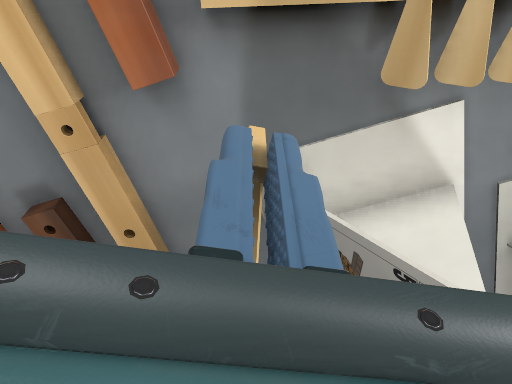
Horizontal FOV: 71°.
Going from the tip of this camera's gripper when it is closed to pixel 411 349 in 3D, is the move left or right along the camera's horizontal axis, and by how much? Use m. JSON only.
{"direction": "right", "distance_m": 0.025}

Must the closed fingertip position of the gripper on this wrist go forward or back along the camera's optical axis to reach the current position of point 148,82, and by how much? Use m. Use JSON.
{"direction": "forward", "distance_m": 0.112}

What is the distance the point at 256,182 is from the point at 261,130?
0.03m

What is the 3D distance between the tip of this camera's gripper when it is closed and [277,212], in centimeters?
4.8

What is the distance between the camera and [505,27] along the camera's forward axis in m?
0.27

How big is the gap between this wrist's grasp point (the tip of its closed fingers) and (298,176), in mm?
37

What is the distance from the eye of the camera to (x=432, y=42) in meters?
0.28

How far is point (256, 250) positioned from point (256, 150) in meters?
0.05

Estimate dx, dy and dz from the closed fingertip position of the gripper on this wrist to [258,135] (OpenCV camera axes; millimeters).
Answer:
(0, -8, 11)

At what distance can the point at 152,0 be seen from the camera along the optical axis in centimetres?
25.6

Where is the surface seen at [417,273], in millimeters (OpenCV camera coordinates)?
(81, 41, 181)

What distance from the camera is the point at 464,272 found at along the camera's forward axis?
0.864ft

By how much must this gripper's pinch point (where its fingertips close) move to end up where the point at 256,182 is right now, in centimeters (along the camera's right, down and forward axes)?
(-0.1, 1.3, 0.0)

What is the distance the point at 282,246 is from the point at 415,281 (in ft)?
0.40

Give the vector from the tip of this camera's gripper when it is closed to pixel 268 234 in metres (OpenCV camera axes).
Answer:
(0.003, 0.032, -0.030)

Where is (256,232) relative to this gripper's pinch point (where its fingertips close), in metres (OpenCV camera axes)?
(0.000, 0.036, 0.012)

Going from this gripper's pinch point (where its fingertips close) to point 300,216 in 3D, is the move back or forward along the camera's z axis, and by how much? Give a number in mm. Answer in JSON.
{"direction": "back", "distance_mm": 49}

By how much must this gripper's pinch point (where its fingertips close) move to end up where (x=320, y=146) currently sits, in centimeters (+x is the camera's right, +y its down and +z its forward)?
(5.6, -2.3, 16.7)

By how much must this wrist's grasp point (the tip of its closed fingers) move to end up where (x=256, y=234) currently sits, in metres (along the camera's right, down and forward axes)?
(0.000, 0.037, 0.013)

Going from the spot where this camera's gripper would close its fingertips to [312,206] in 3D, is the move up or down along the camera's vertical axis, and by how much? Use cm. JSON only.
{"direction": "down", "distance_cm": 2.2}
